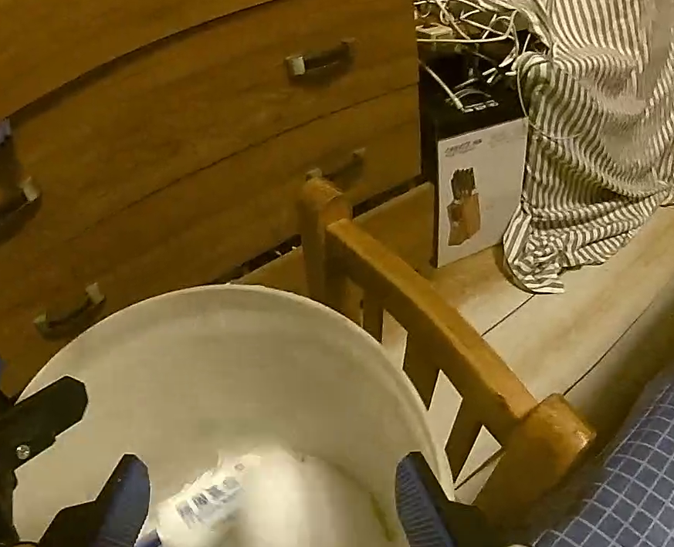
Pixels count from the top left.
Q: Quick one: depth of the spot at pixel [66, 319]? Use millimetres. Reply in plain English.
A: The camera sees the spot at pixel [66, 319] at a depth of 559 mm.
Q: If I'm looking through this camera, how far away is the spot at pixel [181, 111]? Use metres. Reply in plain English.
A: The estimated depth of the spot at pixel [181, 111] from the camera is 0.516 m.
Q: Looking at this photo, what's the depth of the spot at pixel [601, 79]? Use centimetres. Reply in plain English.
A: From the lens, the spot at pixel [601, 79] is about 81.8 cm away.
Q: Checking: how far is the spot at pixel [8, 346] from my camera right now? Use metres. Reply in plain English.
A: From the viewpoint of this photo, the spot at pixel [8, 346] is 0.533 m away.
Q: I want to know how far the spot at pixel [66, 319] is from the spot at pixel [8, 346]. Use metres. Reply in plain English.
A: Taking depth into account, the spot at pixel [66, 319] and the spot at pixel [8, 346] are 0.098 m apart.
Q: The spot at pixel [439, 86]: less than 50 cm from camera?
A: no
